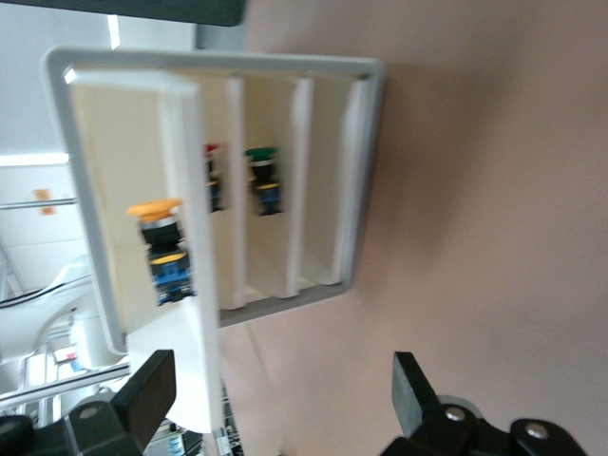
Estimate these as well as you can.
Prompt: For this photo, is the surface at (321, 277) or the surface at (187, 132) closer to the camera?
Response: The surface at (187, 132).

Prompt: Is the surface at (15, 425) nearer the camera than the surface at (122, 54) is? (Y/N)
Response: Y.

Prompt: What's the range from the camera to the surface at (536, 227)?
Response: 257 mm.

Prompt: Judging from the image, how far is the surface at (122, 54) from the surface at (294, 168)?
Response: 188 mm.

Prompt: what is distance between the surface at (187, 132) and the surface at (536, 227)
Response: 240 mm.

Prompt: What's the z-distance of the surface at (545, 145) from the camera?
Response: 243 mm.

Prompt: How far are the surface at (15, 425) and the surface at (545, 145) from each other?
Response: 298 mm.

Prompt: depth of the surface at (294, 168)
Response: 397 mm.

